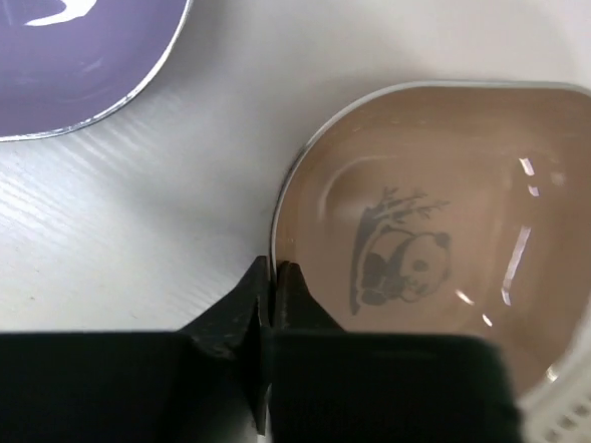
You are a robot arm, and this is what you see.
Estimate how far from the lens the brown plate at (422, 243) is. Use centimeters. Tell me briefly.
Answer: Maybe 17.1 centimeters.
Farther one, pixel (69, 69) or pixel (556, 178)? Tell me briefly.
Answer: The farther one is pixel (556, 178).
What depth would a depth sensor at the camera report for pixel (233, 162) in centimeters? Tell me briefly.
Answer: It's roughly 15.0 centimeters from the lens.
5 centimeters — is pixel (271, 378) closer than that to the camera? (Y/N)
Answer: Y
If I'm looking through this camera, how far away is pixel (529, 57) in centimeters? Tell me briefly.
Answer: I'd say 15.8 centimeters.
